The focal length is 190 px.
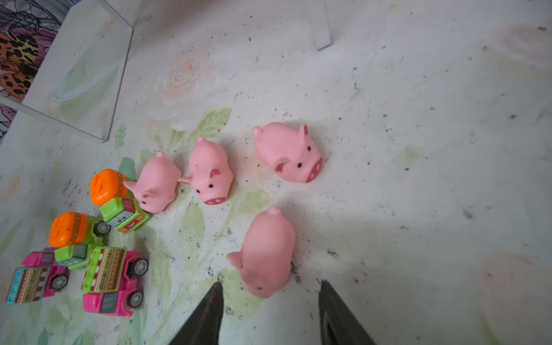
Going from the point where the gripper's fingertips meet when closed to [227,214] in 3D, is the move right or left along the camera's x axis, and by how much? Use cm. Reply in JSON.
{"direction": "left", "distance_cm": 3.3}

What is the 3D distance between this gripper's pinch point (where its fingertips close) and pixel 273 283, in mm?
12

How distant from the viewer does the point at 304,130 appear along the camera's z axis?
11.7 cm

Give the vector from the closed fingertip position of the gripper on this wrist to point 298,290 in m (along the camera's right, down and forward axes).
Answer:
(0.018, 0.011, 0.024)

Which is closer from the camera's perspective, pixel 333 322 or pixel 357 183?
pixel 333 322

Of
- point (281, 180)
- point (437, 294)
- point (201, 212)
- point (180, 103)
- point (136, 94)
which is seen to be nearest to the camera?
point (437, 294)

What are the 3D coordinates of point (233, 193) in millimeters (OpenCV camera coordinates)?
(-30, 9, 156)

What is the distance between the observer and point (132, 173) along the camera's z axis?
8.44 inches

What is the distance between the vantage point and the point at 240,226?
146 mm

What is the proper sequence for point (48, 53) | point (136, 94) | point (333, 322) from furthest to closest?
point (48, 53), point (136, 94), point (333, 322)

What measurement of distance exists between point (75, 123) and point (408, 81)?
44.2 cm

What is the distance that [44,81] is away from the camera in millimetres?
429

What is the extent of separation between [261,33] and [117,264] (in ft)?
0.765

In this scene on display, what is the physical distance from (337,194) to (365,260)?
0.039 m

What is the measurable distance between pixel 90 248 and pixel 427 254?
266 millimetres

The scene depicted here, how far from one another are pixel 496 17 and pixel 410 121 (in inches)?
3.01

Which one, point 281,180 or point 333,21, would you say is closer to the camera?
point 281,180

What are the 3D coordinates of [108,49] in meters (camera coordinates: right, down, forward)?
(-0.286, -0.221, 0.340)

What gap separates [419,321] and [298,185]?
0.092 metres

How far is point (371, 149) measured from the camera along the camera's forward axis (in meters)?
0.124

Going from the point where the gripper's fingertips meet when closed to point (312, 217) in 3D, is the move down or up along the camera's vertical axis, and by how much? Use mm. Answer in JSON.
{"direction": "up", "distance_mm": 29}

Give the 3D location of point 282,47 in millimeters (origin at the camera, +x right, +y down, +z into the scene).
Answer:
(11, -117, 178)

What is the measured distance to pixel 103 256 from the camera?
14.7 centimetres

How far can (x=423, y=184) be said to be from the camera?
0.108m

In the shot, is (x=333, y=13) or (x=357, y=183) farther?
(x=333, y=13)

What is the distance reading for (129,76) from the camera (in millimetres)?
280

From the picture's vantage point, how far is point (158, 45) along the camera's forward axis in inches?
10.72
